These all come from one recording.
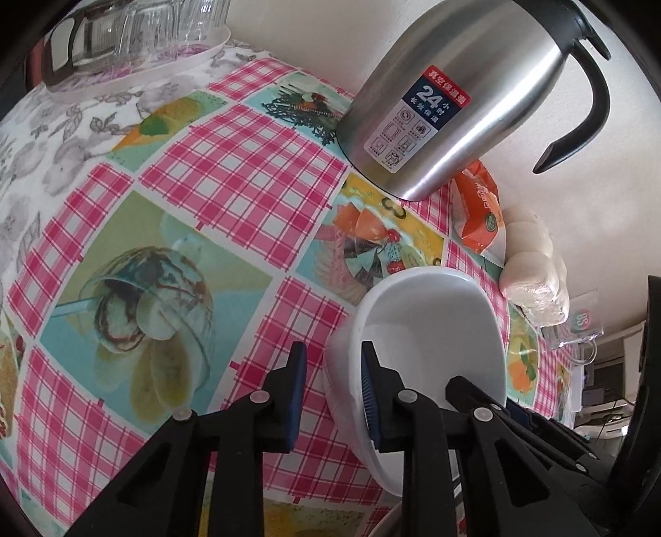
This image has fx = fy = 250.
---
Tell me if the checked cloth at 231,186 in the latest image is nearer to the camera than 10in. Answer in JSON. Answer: {"result": true}
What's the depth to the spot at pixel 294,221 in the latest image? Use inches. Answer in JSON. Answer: {"result_in": 6.5}
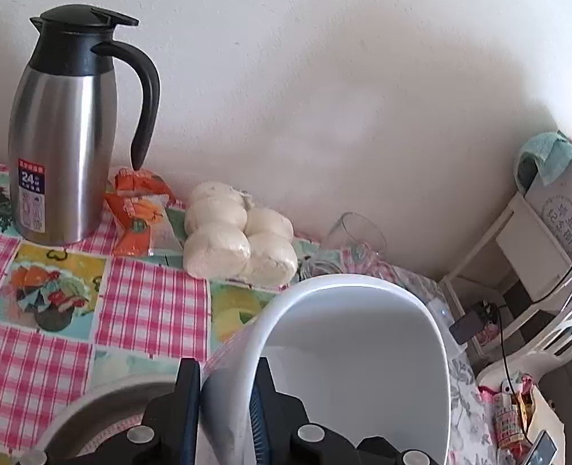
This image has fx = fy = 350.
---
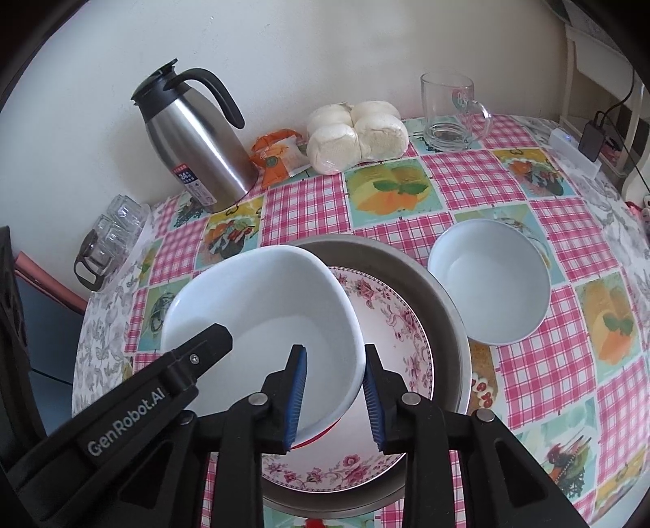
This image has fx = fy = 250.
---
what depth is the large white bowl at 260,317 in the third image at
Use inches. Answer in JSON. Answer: {"result_in": 6.3}
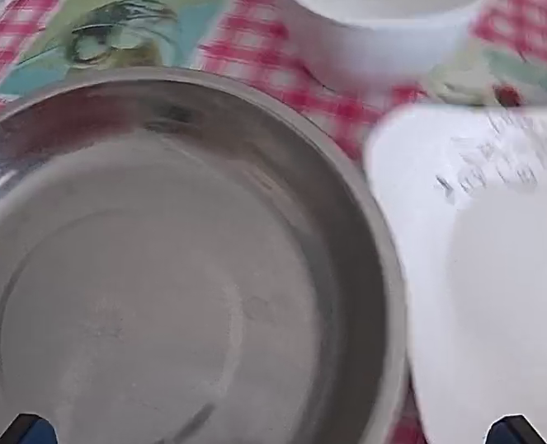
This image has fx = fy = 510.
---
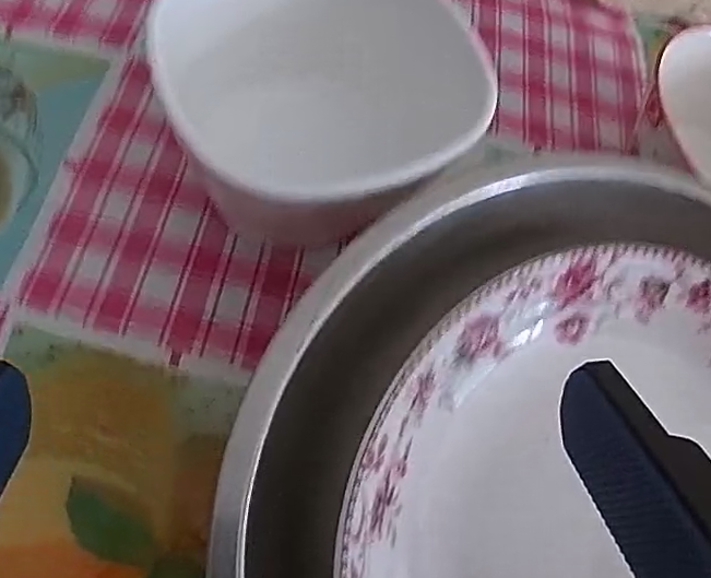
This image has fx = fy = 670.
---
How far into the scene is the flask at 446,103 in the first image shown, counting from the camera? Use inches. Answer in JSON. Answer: {"result_in": 5.1}
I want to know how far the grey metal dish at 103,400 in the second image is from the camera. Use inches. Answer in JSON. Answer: {"result_in": 8.4}
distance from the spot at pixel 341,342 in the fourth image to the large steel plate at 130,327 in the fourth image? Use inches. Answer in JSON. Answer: {"result_in": 3.5}
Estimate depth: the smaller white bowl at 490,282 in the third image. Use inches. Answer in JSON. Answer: {"result_in": 7.7}
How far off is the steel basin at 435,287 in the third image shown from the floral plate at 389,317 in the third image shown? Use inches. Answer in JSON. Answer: {"result_in": 1.7}
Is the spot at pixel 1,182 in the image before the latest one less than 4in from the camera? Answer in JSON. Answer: {"result": false}
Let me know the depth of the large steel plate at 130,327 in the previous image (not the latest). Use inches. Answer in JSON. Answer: {"result_in": 8.1}
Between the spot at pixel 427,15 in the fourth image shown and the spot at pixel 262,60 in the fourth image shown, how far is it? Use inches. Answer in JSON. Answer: {"result_in": 4.0}
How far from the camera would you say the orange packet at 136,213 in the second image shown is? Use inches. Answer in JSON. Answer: {"result_in": 15.6}
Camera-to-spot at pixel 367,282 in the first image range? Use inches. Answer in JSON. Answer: {"result_in": 6.9}
